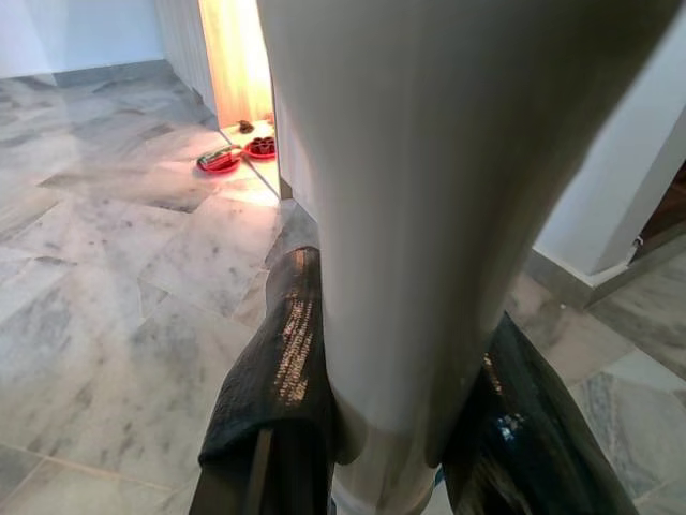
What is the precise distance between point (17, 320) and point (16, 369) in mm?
154

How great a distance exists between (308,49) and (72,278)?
1.294 metres

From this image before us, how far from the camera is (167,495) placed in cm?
74.5

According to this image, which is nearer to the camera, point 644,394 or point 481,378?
point 481,378

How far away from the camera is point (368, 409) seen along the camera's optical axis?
0.204 ft

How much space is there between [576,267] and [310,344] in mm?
1140

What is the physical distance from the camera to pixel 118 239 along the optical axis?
4.119 ft

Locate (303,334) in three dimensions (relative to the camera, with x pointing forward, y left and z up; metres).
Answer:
(0.064, 0.007, -0.011)

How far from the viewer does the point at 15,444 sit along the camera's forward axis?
2.629ft

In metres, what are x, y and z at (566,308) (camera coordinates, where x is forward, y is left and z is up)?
(1.094, -0.543, -0.130)

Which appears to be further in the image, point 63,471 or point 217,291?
point 217,291

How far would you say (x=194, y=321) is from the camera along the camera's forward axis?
1.020 meters

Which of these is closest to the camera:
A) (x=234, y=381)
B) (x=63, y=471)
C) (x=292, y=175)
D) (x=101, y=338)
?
(x=234, y=381)

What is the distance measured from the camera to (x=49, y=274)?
113.6 centimetres

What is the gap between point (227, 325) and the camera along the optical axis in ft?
3.325

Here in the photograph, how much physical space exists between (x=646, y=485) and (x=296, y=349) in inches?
38.29

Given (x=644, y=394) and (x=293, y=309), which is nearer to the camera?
(x=293, y=309)

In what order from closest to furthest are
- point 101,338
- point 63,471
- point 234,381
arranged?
point 234,381 → point 63,471 → point 101,338

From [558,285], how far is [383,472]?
116.4 centimetres

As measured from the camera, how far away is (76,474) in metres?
0.765

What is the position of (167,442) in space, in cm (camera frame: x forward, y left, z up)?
(80.6, 33.7, -34.5)

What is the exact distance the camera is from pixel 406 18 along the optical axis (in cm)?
4.3

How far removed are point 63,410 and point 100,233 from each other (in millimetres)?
591
